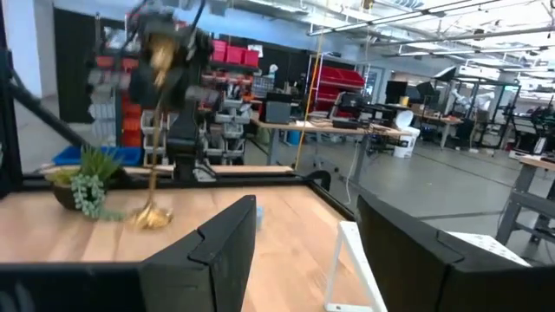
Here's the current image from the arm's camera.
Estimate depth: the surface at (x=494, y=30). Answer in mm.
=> 4747 mm
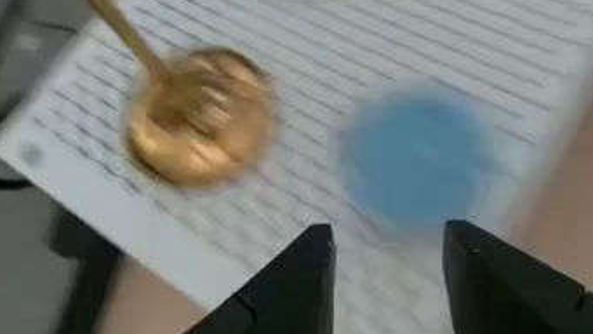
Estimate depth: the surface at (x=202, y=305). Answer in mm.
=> 222 mm
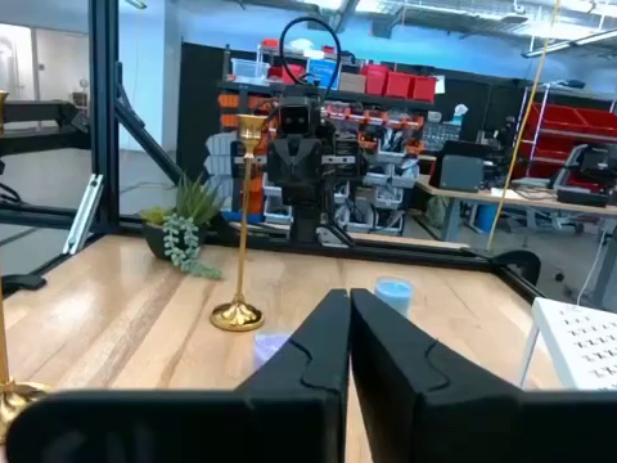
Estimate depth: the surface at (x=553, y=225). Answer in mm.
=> 3531 mm
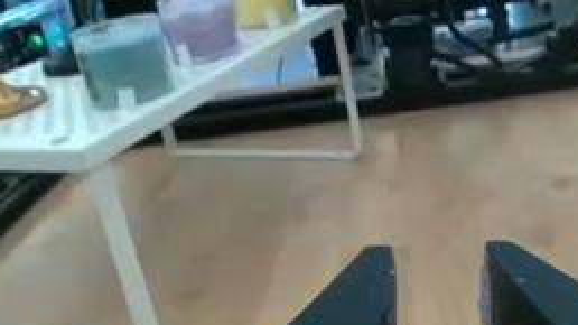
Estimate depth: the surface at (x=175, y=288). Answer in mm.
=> 507 mm
